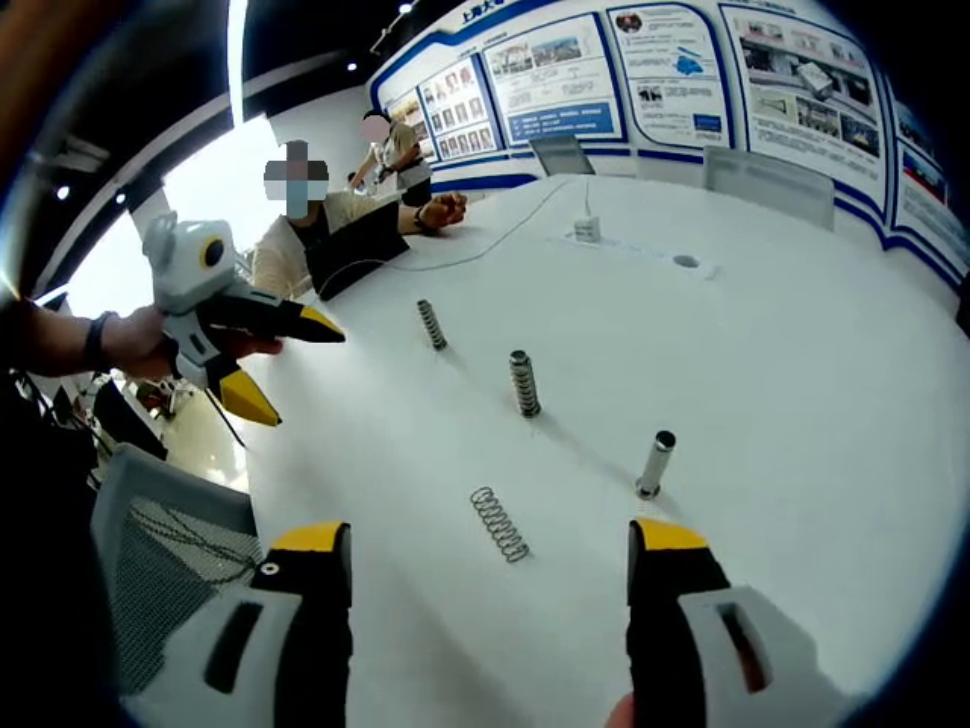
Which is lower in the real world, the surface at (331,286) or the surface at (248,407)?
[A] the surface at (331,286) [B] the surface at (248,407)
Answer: A
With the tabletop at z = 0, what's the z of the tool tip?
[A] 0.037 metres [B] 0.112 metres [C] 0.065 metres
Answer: C
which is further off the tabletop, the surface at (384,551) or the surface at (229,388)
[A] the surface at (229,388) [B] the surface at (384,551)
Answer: A
